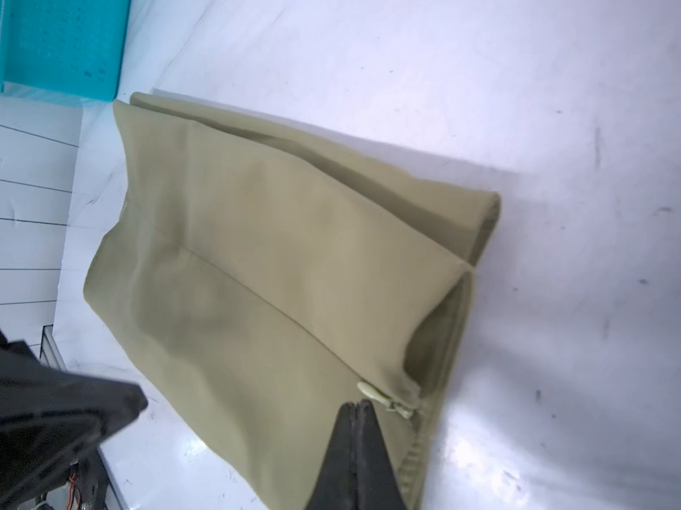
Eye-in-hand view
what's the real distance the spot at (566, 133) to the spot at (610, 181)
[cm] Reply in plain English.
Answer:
Going straight from the spot at (566, 133) to the spot at (610, 181) covers 2.2 cm.
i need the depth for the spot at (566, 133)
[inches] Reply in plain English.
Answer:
The depth of the spot at (566, 133) is 3.9 in.
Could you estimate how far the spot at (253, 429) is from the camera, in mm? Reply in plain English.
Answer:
Along the camera's viewing axis, the spot at (253, 429) is 161 mm out.
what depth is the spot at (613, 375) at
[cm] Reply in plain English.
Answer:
From where the picture was taken, the spot at (613, 375) is about 8.9 cm away.
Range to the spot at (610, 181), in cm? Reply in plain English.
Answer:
The camera sees the spot at (610, 181) at a depth of 9.2 cm.
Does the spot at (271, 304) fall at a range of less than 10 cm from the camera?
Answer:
No
